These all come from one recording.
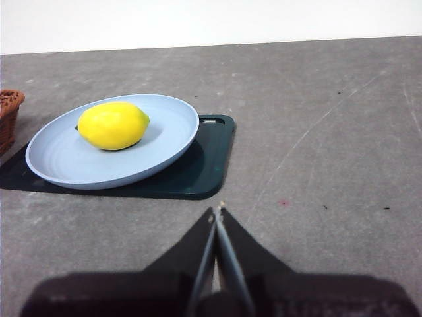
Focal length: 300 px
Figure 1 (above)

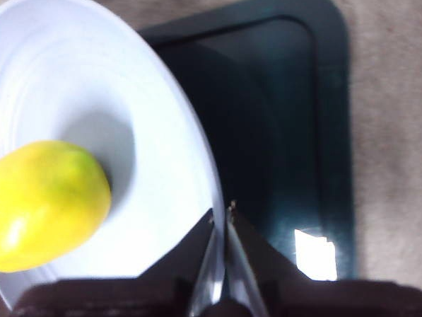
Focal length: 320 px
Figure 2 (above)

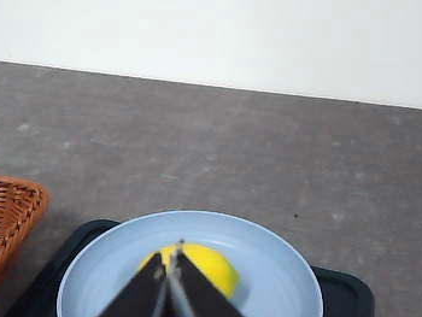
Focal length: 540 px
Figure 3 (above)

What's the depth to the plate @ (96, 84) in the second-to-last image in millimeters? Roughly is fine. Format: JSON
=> {"answer_mm": 163}
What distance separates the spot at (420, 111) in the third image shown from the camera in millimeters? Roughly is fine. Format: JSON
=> {"answer_mm": 745}
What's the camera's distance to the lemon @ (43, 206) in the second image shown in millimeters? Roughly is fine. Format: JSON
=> {"answer_mm": 141}
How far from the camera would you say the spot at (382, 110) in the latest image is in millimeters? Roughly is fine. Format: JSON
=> {"answer_mm": 748}
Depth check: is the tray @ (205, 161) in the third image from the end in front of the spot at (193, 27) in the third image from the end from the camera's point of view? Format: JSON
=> {"answer": true}
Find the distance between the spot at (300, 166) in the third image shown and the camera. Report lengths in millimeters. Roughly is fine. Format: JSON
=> {"answer_mm": 626}
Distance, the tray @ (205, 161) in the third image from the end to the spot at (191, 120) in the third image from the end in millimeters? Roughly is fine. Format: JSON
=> {"answer_mm": 63}
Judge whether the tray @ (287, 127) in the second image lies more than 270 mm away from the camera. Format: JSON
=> {"answer": false}
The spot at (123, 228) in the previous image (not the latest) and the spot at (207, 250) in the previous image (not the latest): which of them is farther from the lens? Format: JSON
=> {"answer": "spot at (123, 228) in the previous image (not the latest)"}
